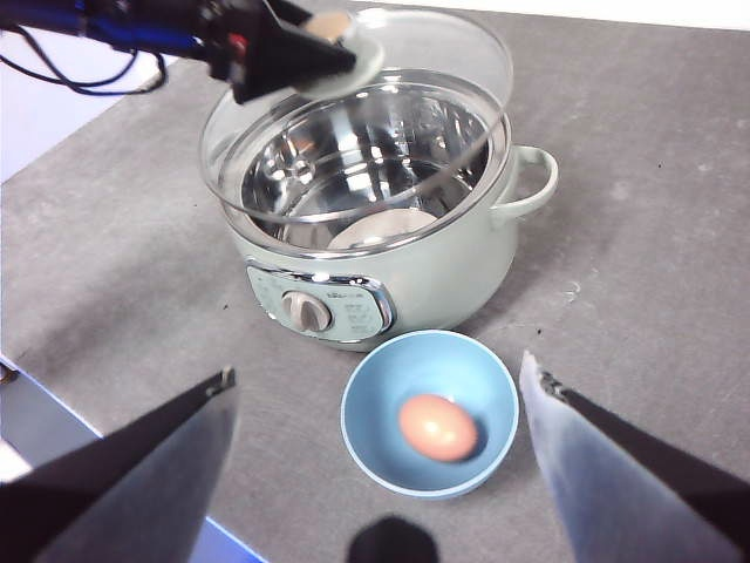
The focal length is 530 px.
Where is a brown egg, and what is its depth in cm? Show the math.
Pixel: (440, 426)
Endpoints: (400, 409), (475, 447)
Apparent size = √((475 - 400)² + (447 - 409)²) = 84 px
Real size ≈ 5.9 cm
Distance from the camera = focal length · real size / apparent size = 530 · 5.9 / 84 = 37.2 cm
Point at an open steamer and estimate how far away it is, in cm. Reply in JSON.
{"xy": [457, 276], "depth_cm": 38.5}
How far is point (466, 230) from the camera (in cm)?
36.4
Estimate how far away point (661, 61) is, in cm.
64.2
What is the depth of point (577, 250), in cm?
48.5
